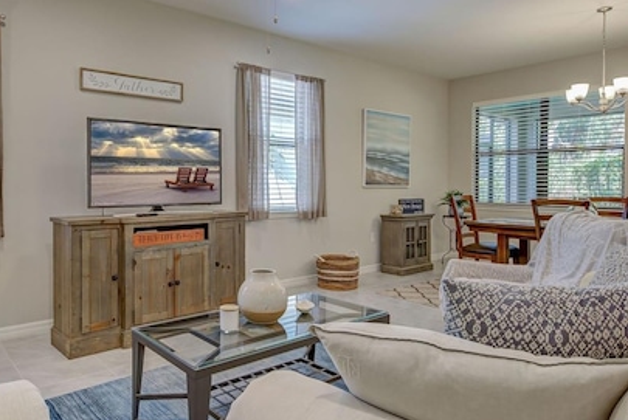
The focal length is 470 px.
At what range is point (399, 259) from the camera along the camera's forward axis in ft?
19.6

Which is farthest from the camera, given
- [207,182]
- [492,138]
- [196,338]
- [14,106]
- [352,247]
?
[492,138]

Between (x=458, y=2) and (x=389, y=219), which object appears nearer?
(x=458, y=2)

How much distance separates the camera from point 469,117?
23.3 feet

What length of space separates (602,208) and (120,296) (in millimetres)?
4524

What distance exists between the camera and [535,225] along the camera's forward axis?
4.42 metres

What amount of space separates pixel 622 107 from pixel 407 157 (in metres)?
2.38

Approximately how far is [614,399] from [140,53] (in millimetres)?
3966

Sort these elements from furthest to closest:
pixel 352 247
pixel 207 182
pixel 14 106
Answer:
1. pixel 352 247
2. pixel 207 182
3. pixel 14 106

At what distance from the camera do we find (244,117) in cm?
453

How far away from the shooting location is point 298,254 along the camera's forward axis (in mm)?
5203

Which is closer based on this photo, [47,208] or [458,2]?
[47,208]

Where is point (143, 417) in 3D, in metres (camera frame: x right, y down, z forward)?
(-0.80, 0.97, 2.07)

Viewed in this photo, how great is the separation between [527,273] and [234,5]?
3.11 metres

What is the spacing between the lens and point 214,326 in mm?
2152

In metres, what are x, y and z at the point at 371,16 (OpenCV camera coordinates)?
(0.50, -1.77, 4.50)

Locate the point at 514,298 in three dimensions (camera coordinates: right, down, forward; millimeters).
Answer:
(393, 179, 990)

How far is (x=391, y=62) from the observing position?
6.22 m

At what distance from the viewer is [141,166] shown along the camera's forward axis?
143 inches

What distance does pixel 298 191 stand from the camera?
16.9ft

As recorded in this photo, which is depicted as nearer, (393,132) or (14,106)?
(14,106)

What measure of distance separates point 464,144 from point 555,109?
3.95 feet

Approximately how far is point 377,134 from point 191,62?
2710 mm
